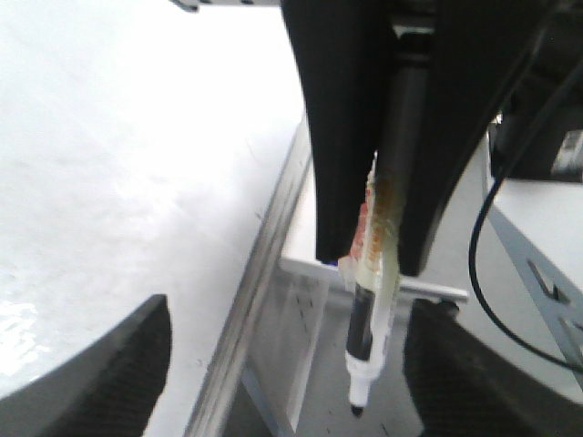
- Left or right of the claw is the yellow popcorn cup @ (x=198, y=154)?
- I can't answer that: there isn't a yellow popcorn cup in the photo.
- Give a pixel on a marker, and its distance along the optical axis in centimeters.
- (x=370, y=328), 16.3 centimetres
